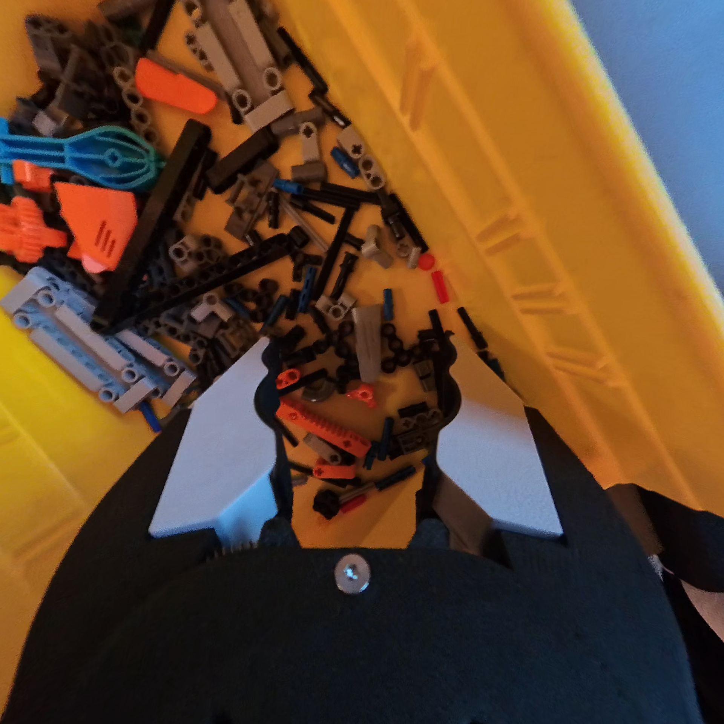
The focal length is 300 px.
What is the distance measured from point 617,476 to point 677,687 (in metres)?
0.089

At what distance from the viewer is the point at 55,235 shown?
0.145 metres

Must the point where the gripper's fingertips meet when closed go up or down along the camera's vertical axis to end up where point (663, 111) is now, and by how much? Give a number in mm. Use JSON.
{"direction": "up", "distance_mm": 97}

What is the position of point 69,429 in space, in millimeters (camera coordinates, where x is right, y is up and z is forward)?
(-137, -31, 142)

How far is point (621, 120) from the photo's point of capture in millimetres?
50

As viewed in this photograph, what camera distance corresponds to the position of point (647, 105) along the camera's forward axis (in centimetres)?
13.5

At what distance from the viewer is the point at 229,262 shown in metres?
0.146

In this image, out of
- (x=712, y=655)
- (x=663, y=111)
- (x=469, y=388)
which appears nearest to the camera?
(x=469, y=388)

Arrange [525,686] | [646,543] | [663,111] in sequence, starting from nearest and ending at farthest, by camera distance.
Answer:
[525,686]
[663,111]
[646,543]

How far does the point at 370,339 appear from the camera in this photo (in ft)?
0.497

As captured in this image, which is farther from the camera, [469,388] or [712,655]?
[712,655]

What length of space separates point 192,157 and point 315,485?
17.7cm

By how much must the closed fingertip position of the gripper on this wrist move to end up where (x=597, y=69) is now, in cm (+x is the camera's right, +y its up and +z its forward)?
(3.9, 3.3, -10.4)

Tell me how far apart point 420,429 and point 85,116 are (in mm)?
223

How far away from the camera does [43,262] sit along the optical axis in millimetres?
155

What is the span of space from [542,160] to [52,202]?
0.200 metres

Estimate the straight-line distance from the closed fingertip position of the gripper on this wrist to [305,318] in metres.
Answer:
0.031

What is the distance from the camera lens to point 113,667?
4.1cm

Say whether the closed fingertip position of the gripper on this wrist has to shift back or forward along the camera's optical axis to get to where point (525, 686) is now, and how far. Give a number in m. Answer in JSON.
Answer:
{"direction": "back", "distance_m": 0.114}

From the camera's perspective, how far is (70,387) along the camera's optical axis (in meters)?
0.152

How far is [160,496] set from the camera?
66mm

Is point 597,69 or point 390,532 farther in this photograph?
point 390,532

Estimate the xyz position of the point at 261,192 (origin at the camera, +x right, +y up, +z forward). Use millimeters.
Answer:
(-48, 81, 145)

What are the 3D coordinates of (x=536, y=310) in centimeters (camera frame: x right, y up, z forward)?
(5.5, 1.6, 9.7)

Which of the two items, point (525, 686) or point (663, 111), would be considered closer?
point (525, 686)

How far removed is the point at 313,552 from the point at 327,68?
17.1cm

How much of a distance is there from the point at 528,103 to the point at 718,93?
6.20 inches
